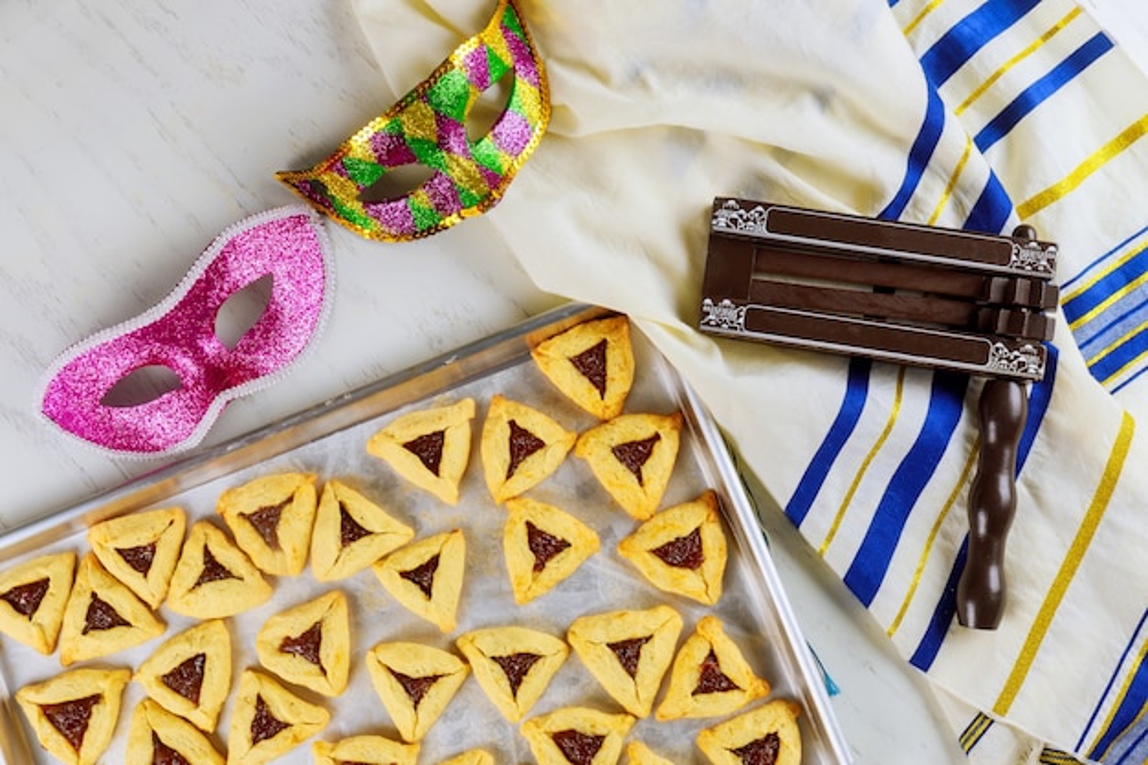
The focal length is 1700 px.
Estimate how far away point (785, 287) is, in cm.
84.5
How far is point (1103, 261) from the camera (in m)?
0.88
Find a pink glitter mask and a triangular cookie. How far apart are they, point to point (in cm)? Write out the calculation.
Pink glitter mask: at (198, 342), depth: about 85.7 cm
Triangular cookie: at (514, 665), depth: about 88.1 cm
Gap across the image: about 23.0 cm
Depth gap = 88.1 - 85.7 = 2.4 cm
Total distance = sqrt(gap across the image^2 + depth gap^2) = sqrt(23.0^2 + 2.4^2) = 23.1 cm
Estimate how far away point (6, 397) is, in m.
0.89
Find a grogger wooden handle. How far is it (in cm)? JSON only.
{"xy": [991, 503], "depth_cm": 84.9}
